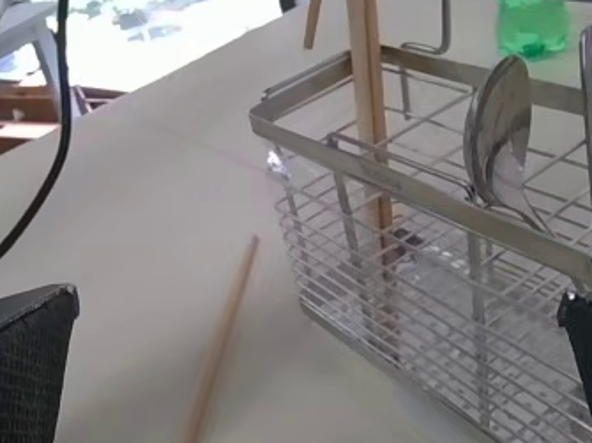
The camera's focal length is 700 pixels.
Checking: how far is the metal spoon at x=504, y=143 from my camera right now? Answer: 250 mm
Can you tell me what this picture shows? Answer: A metal wire basket holding a spoon and a wooden stick sits on a pale surface, with another thin wooden stick lying beside it and dark gripper fingers at the edges.
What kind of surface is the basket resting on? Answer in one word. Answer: Table
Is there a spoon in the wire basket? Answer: Yes, a shiny metal spoon is standing in the basket.
